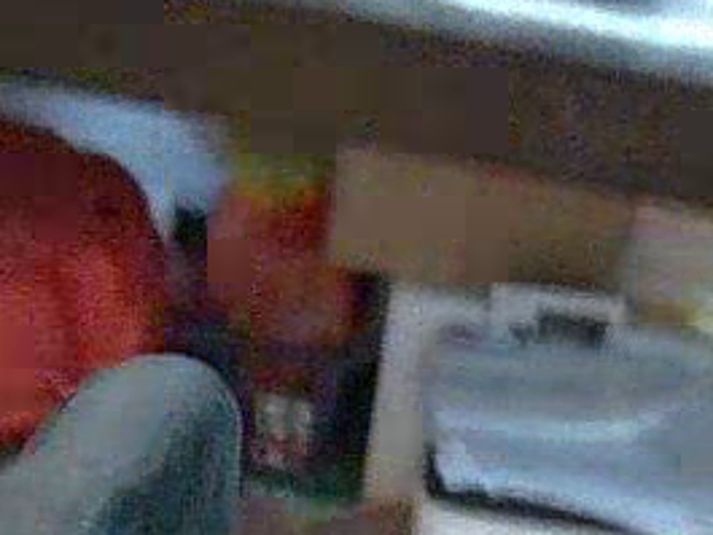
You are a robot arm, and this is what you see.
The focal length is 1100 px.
Relative to the camera, the point at (x=515, y=469) sits at a depth of 0.978 m.
Relative to the camera, the point at (x=593, y=286) sits at a depth of 1.114 m.
Of the point at (x=289, y=216) and the point at (x=536, y=469), the one farther from the camera is the point at (x=289, y=216).
The camera is separated from the point at (x=466, y=528) by 1.000 m.
The point at (x=472, y=267) lies at roughly 1.112 m from the camera.
